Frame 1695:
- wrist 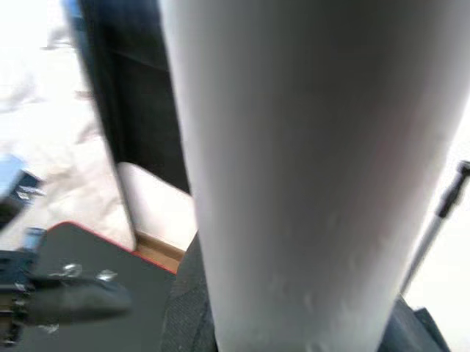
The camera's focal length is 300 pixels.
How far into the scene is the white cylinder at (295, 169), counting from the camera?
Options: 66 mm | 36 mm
66 mm
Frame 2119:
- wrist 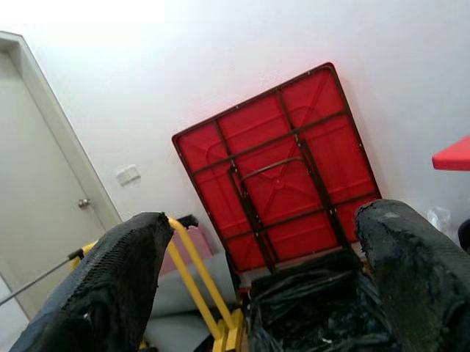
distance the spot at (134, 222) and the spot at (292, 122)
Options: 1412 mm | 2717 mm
1412 mm
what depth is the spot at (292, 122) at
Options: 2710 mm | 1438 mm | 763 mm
1438 mm
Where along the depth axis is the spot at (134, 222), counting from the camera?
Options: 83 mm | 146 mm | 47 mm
83 mm
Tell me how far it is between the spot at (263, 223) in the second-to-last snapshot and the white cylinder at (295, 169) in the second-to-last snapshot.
15 mm.
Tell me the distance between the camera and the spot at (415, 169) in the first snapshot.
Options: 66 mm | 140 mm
66 mm
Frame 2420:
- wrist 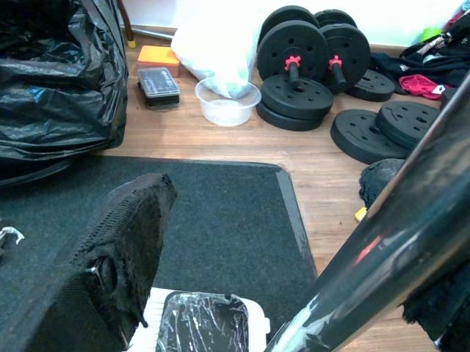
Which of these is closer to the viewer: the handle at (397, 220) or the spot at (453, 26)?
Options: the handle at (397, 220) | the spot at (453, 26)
the handle at (397, 220)
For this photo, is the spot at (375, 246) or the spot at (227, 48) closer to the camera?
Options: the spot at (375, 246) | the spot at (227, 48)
the spot at (375, 246)
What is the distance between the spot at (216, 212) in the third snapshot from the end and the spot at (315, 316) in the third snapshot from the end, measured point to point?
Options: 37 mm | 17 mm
37 mm
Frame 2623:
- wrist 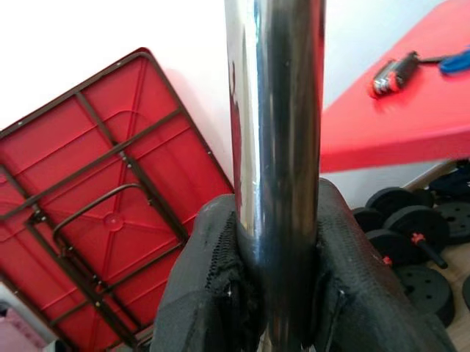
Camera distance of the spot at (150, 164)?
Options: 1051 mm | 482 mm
1051 mm
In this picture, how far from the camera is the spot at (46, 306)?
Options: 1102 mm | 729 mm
1102 mm
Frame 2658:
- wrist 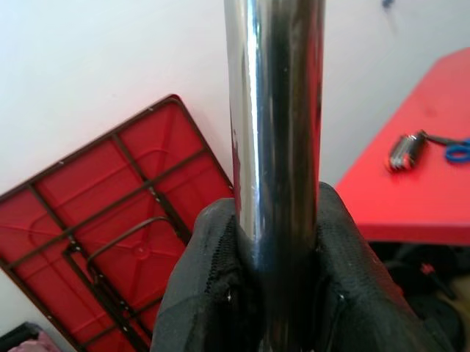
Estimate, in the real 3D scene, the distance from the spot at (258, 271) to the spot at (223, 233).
12 mm.
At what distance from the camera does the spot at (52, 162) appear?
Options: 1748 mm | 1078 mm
1078 mm
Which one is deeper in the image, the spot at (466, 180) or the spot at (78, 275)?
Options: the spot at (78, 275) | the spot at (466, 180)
the spot at (78, 275)
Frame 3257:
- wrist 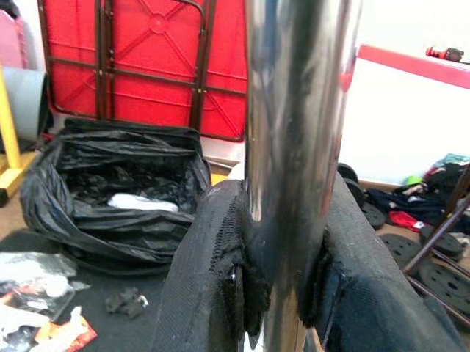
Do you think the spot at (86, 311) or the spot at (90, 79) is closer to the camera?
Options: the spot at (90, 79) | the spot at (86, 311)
the spot at (86, 311)
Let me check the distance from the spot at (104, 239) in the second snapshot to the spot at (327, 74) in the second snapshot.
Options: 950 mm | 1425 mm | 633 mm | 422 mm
1425 mm
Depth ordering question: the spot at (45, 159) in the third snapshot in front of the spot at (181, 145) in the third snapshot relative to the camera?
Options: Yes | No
Yes
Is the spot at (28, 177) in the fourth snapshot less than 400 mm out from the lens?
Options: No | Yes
No
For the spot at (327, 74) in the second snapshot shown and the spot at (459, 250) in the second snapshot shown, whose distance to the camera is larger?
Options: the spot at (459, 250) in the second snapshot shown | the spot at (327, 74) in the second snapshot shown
the spot at (327, 74) in the second snapshot shown
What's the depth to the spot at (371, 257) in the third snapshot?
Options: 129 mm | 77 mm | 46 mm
77 mm
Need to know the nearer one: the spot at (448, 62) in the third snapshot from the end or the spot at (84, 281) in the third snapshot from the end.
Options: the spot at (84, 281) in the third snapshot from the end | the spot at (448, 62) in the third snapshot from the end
the spot at (448, 62) in the third snapshot from the end
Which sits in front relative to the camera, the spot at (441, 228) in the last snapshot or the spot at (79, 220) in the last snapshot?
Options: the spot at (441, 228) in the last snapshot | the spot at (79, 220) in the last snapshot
the spot at (79, 220) in the last snapshot
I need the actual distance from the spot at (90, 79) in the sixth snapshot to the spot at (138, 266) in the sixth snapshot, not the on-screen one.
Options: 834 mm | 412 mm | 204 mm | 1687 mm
834 mm
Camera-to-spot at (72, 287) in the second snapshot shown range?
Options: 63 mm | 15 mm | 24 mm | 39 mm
63 mm
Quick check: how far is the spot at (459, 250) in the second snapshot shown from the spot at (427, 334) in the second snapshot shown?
21 mm.
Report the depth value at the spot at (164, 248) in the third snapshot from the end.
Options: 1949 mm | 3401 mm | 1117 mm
1117 mm
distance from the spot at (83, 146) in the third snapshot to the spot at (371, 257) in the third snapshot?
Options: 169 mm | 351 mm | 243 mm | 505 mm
505 mm
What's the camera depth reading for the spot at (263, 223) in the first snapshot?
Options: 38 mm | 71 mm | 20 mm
71 mm
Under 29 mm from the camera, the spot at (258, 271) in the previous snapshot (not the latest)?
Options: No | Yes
No
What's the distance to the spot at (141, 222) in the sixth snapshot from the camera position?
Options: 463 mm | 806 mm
806 mm
